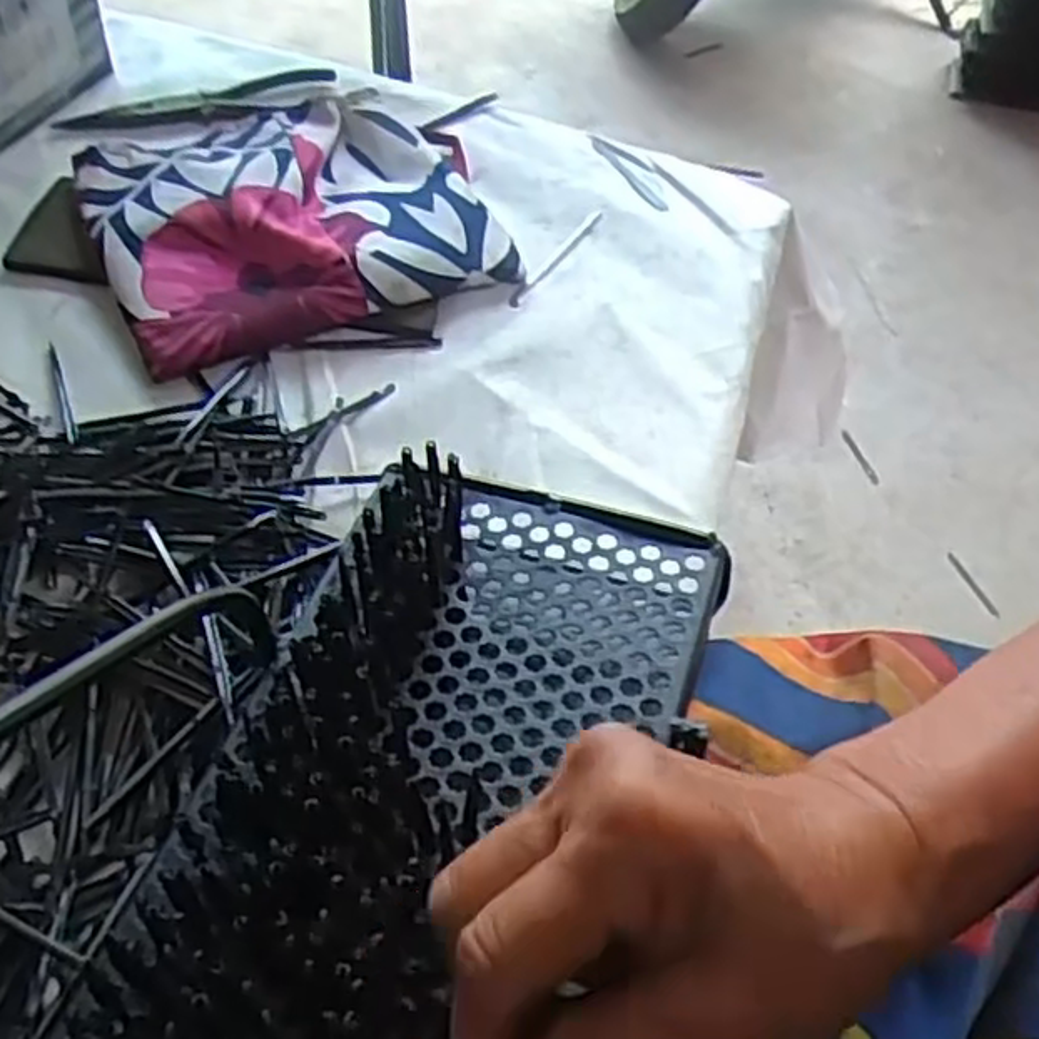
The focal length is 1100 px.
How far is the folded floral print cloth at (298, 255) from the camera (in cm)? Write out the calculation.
Opposite edges: (105, 272), (463, 171)
Real size ≈ 22.7 cm
Size in pixels = √((463 - 105)² + (272 - 171)²) = 372 px
Distance = focal length · real size / size in pixels = 1100 · 22.7 / 372 = 67.1 cm
